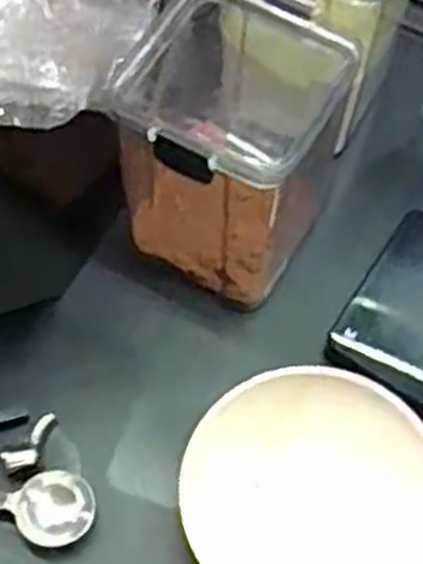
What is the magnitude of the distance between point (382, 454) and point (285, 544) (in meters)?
0.07

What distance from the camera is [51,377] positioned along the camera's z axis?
586 millimetres

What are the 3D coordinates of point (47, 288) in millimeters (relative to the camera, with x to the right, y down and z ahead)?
(-106, 5, 599)

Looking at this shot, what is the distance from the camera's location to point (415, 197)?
0.66 m

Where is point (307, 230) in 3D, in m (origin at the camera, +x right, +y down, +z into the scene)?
(0.065, -0.034, 0.624)

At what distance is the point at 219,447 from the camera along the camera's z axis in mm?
502

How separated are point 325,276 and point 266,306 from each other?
0.04 m

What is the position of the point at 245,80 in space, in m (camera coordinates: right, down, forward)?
(0.023, -0.138, 0.646)

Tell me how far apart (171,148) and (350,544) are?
8.91 inches

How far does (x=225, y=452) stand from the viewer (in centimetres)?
50.2

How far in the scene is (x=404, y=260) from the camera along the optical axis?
2.000 feet

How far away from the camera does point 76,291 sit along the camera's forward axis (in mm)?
602

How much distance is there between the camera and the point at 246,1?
1.716 ft

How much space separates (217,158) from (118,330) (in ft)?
0.57

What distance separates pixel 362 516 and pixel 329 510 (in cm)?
1.7

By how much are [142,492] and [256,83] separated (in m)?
0.29

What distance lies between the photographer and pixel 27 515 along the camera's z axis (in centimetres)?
52.5

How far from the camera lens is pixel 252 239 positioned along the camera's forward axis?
60.9cm
